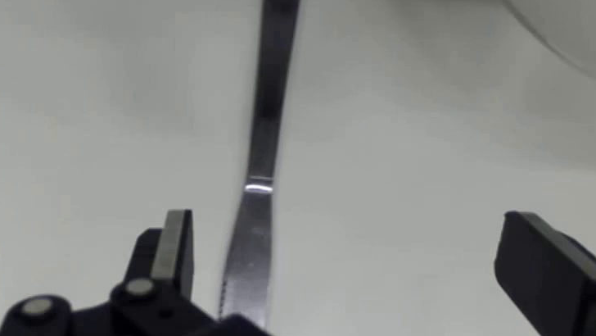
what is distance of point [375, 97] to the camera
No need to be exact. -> Roughly 19 centimeters.
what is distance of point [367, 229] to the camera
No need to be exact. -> Roughly 21 centimeters.
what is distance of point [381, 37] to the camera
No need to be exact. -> Roughly 18 centimeters.
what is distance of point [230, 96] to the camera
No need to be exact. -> Roughly 18 centimeters.
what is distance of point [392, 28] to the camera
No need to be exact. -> Roughly 18 centimeters.
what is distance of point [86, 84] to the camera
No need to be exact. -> Roughly 17 centimeters.
